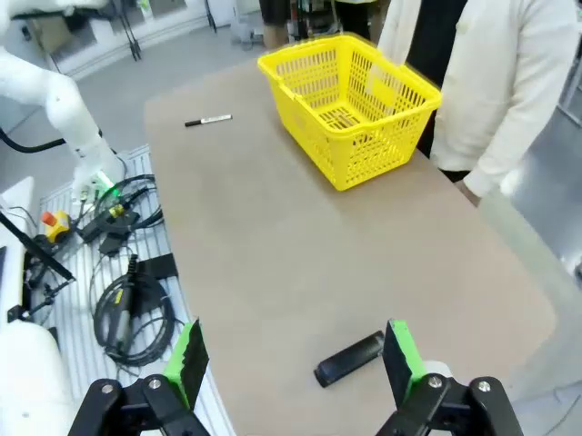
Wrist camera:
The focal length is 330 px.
What's the camera depth reading for the spot at pixel (430, 312)?
51 centimeters

Camera-to-spot at pixel (336, 168) range?
61 centimeters

Along the viewing direction, how far away is the spot at pixel (95, 273)?
79 centimeters

Quick one: the spot at pixel (546, 272) nearer the lens than the spot at pixel (92, 153)? Answer yes or no.
no

So how far is the spot at pixel (430, 312) from the spot at pixel (336, 168)?
31 centimeters

